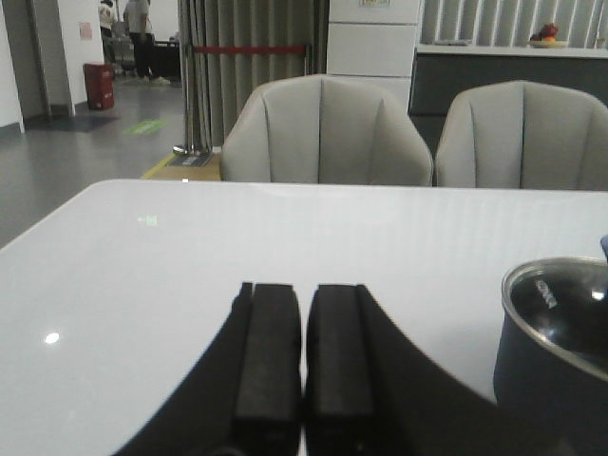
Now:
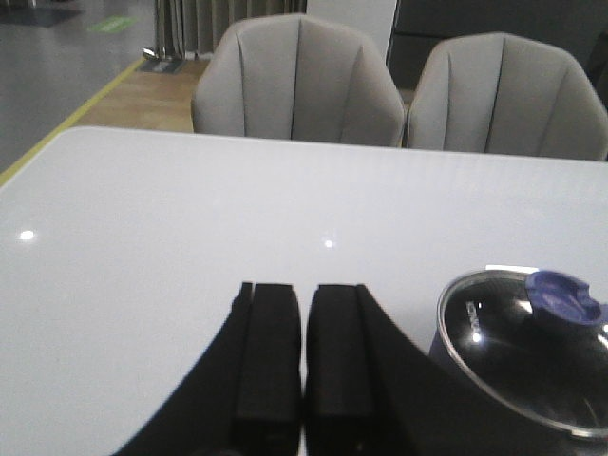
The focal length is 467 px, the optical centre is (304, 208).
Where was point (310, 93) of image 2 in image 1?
[334, 148]
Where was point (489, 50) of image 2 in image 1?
[510, 97]
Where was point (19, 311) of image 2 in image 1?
[34, 333]
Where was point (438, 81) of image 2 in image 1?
[462, 127]
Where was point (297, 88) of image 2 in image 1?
[321, 144]
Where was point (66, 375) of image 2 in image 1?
[79, 393]
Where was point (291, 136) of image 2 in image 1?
hidden
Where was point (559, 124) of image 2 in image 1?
[594, 163]
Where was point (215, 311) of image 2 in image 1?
hidden
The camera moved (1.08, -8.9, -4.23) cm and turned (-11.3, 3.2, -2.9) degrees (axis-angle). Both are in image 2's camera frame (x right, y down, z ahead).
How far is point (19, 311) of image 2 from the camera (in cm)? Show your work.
Same point in image 1: (34, 333)
Lens distortion: small
With the camera's turn undone = (34, 333) rotated by (11.3, -3.2, 2.9) degrees = (3, 226)
Shift in y = 226 - 311 = -85 px
Pixels from centre = 226 - 208 = 18 px
Depth = (focal length × move down - pixels from centre × move ahead) / shift = (467 × (-8.9) - 18 × (-4.23)) / (-85) = (-4156.3 - (-76.14)) / (-85) = -4080.16 / (-85) = 48.0 cm
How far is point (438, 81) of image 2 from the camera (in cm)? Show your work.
Same point in image 1: (462, 127)
Lens distortion: small
With the camera's turn undone = (462, 127) rotated by (11.3, -3.2, 2.9) degrees = (447, 38)
Shift in y = 38 - 81 = -43 px
Pixels from centre = 38 - 208 = -170 px
Depth = (focal length × move down - pixels from centre × move ahead) / shift = (467 × (-8.9) - (-170) × (-4.23)) / (-43) = (-4156.3 - 719.1) / (-43) = -4875.4 / (-43) = 113.4 cm
